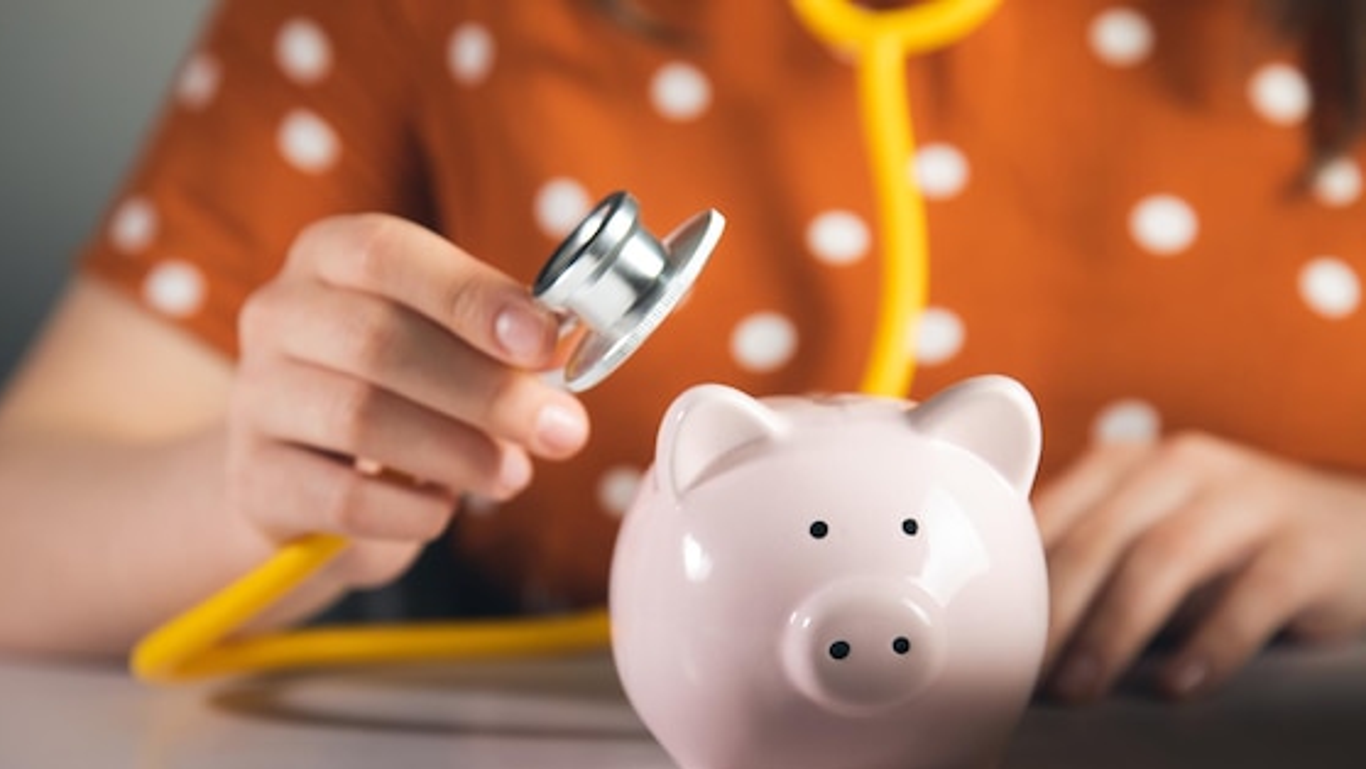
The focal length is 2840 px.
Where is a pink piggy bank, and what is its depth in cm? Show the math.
Location: (836, 593)
Endpoints: (645, 716), (1036, 461)
Size in the image = sqrt((1036 - 645)^2 + (716 - 461)^2) = 467 px
Real size: about 9.6 cm
Distance from the camera = focal length * real size / size in the image = 2840 * 9.6 / 467 = 58.4 cm
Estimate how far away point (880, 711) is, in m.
0.580
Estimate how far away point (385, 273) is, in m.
0.671
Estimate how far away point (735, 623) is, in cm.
57.8
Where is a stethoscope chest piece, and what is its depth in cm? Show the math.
Location: (620, 282)
Endpoints: (564, 380), (711, 209)
Size in the image = sqrt((711 - 564)^2 + (380 - 209)^2) = 225 px
Real size: about 4.6 cm
Distance from the camera = focal length * real size / size in the image = 2840 * 4.6 / 225 = 58.1 cm
